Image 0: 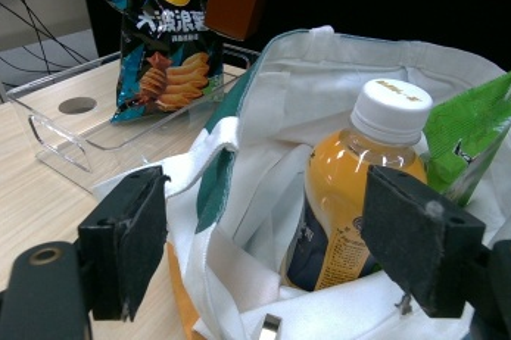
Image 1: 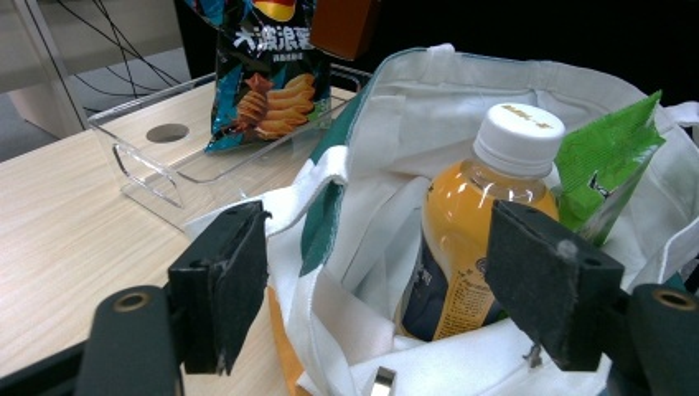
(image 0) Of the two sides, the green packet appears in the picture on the right.
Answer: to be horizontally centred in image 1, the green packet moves left.
